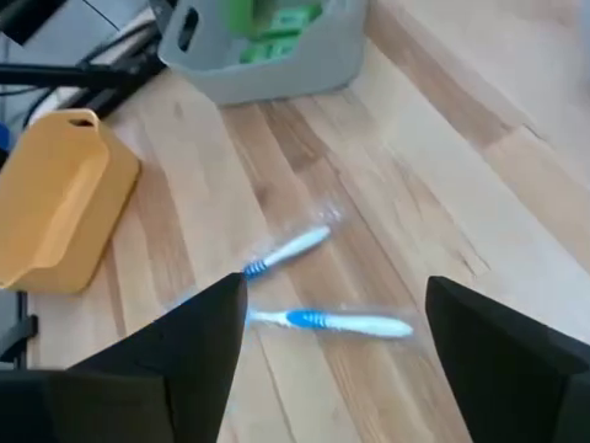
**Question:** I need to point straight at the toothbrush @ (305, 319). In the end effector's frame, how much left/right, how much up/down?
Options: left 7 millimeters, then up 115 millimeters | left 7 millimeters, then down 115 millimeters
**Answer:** left 7 millimeters, then down 115 millimeters

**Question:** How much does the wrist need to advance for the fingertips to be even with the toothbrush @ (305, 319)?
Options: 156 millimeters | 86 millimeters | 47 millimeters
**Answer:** 156 millimeters

